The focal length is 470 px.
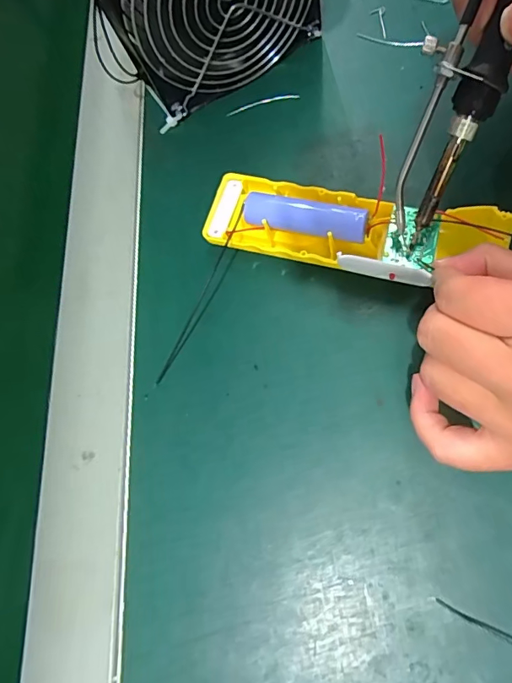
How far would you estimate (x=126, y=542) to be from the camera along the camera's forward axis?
253 millimetres

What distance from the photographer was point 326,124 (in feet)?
0.911

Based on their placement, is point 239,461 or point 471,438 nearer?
point 471,438

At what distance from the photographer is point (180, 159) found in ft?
0.959

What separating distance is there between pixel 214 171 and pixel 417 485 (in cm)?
21.1

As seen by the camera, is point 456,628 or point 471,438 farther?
point 456,628

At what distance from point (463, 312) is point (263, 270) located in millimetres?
128

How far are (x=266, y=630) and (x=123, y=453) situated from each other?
0.104 meters

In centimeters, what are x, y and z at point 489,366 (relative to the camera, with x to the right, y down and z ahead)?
(8.4, 0.7, 15.9)

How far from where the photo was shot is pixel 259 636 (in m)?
0.234

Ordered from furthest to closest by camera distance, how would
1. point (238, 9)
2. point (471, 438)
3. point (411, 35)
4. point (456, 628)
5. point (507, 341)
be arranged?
1. point (411, 35)
2. point (238, 9)
3. point (456, 628)
4. point (471, 438)
5. point (507, 341)

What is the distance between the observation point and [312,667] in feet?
0.747

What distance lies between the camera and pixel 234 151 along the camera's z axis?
0.944 ft

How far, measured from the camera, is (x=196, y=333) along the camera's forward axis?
0.872 ft

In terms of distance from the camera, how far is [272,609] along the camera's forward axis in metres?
0.234

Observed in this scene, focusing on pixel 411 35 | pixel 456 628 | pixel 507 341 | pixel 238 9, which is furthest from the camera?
pixel 411 35

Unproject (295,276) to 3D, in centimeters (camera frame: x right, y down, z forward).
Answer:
(2.4, -4.1, 26.2)

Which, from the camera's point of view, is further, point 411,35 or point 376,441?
point 411,35

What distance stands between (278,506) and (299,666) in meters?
0.062

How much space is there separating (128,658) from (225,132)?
275 millimetres

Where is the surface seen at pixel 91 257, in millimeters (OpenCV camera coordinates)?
(-90, -54, 281)

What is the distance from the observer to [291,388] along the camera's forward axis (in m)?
0.251

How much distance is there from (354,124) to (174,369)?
182mm
